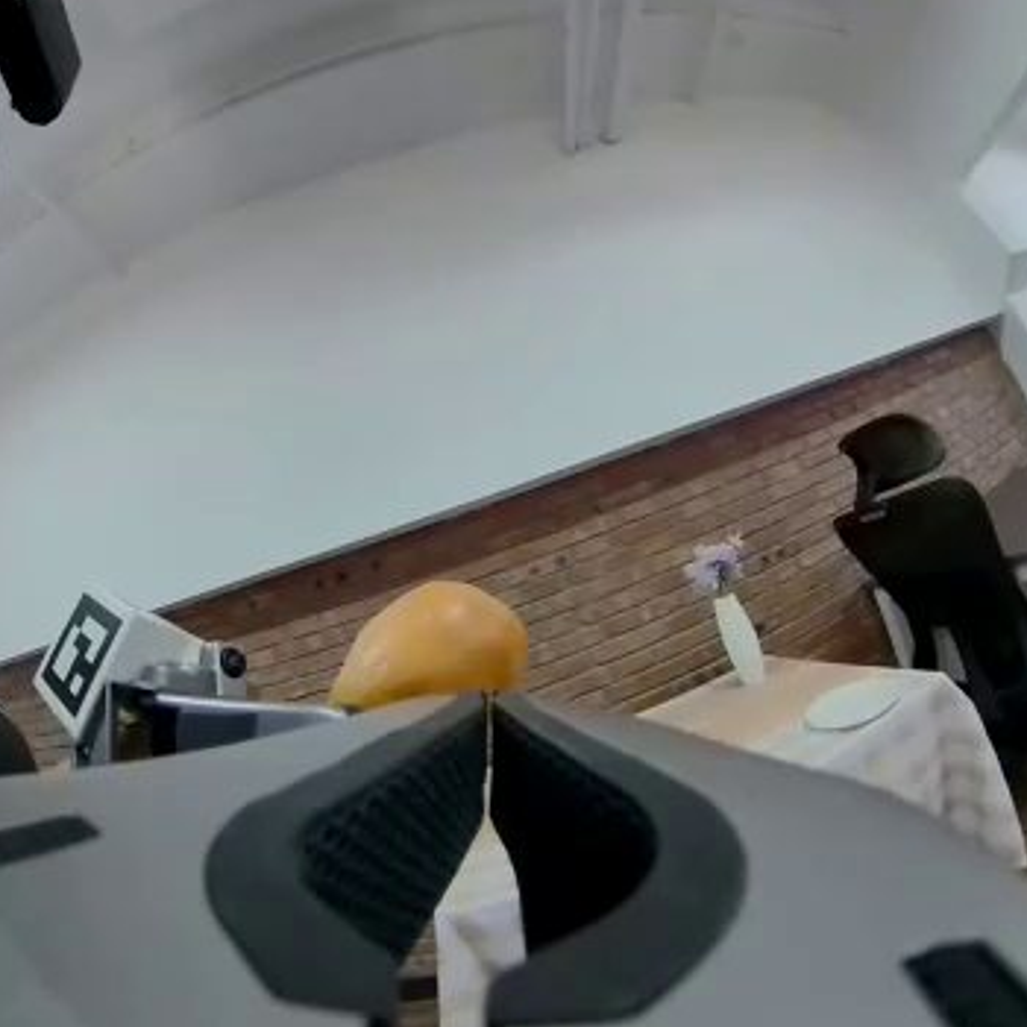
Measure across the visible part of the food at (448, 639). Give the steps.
Physical size: about 7.3 cm
Edge pixels: (349, 653), (527, 628)
Size in pixels = sqrt((527 - 349)^2 + (653 - 628)^2) = 180 px
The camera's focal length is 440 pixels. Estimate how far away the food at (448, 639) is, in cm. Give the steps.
Depth = focal length * physical size / size in pixels = 440 * 7.3 / 180 = 17.8 cm
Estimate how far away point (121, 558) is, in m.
1.258
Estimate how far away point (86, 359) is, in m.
1.536
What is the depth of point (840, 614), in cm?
118.5
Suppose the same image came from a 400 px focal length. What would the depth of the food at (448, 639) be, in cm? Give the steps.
Depth = focal length * physical size / size in pixels = 400 * 7.3 / 180 = 16.2 cm
